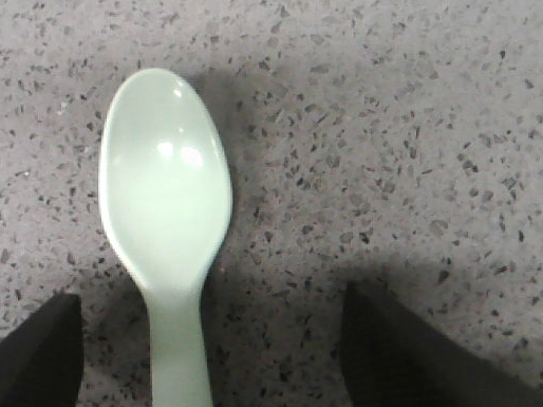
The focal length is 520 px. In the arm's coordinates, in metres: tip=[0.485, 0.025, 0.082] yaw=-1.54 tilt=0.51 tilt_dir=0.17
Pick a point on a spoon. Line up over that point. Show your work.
Spoon: pixel (164, 195)
Going straight down, the gripper lands at: (212, 315)
Error right in the image ~ -0.012 m
Error up in the image ~ 0.030 m
Image right, in the arm's axes = (cos(yaw), sin(yaw)) = (cos(-1.54), sin(-1.54)) = (0.031, -1.000)
Image up, in the arm's axes = (-sin(yaw), cos(yaw)) = (1.000, 0.031)
Move = error right * image right + error up * image up = -0.012 * (0.031, -1.000) + 0.030 * (1.000, 0.031) = (0.030, 0.013) m
Goal = tip + move = (0.485, 0.025) + (0.030, 0.013) = (0.515, 0.038) m
Distance to move = sqrt(0.030**2 + 0.013**2) = 0.033 m
Lined up to begin with (within 0.02 m)? 0.033 >= 0.02, so no
